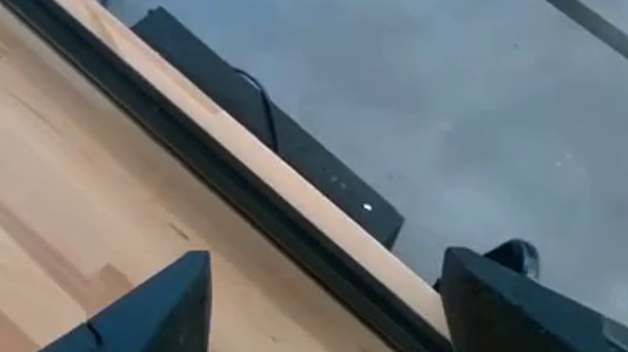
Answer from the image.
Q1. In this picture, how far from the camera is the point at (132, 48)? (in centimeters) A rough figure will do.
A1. 36 cm.

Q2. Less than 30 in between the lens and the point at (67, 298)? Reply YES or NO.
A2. YES.

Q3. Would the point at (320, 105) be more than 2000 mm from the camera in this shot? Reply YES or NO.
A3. NO.

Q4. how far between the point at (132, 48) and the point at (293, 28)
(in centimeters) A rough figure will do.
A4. 115 cm.

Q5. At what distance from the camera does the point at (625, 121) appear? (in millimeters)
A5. 1547 mm.

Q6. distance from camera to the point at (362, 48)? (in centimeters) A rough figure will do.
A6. 148 cm.

